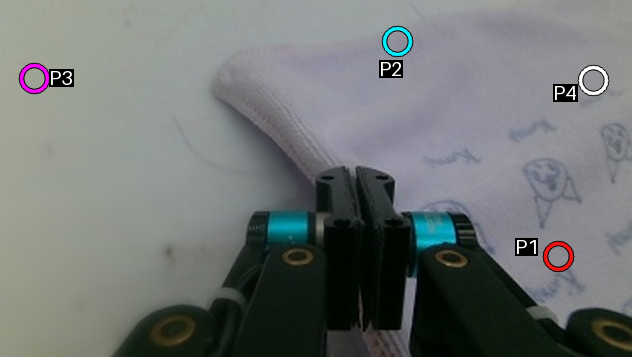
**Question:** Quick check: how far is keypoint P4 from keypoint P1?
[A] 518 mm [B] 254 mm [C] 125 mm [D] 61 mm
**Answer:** C

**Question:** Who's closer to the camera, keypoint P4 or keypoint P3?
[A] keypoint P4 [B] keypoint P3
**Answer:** B

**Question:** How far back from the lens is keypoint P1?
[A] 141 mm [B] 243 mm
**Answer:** A

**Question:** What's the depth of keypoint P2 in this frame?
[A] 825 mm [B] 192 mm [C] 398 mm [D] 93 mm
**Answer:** B

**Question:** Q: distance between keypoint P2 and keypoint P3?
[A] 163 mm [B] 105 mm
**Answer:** A

